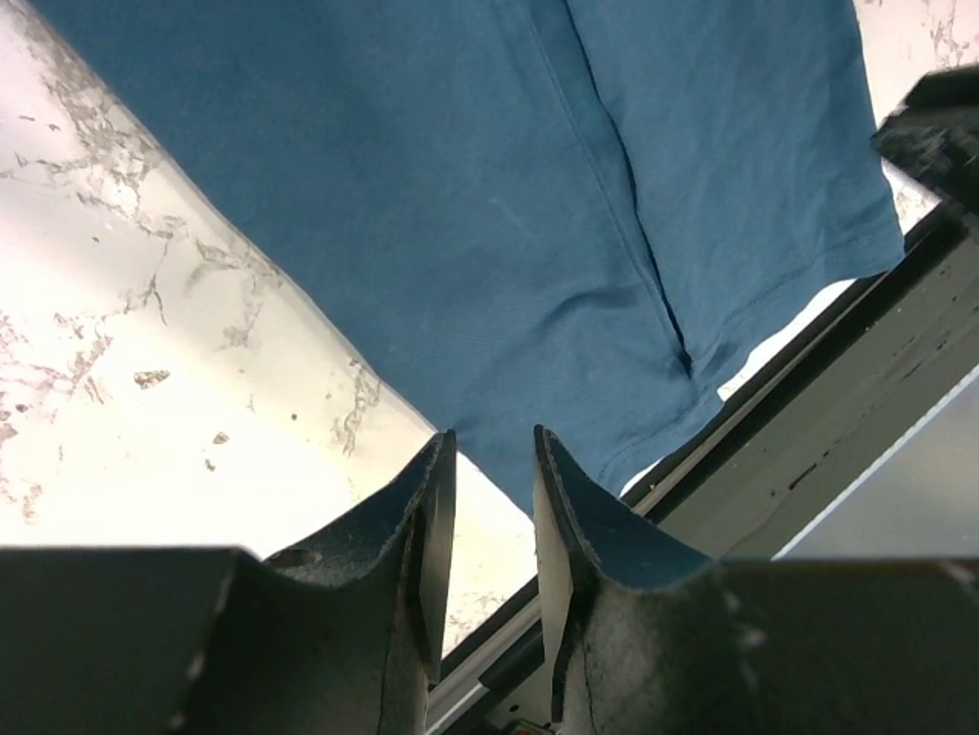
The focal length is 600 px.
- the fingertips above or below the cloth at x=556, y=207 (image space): below
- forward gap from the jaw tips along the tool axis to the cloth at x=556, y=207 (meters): 0.116
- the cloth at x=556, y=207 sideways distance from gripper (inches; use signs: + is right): +1.0
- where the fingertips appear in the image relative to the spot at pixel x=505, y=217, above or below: below
